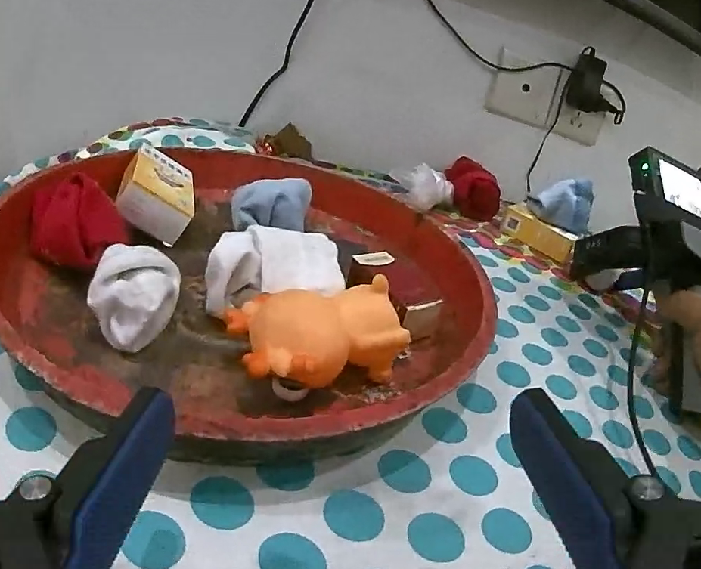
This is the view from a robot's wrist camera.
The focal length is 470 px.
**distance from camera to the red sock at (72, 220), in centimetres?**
22.8 centimetres.

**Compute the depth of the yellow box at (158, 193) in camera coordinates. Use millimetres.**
290 millimetres.

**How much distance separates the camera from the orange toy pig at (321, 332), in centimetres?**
20.3 centimetres.

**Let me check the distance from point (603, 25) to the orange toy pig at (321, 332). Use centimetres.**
57.2 centimetres.

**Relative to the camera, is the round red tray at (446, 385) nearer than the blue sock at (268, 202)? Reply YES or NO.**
YES.

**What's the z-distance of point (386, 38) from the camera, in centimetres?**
50.3 centimetres.

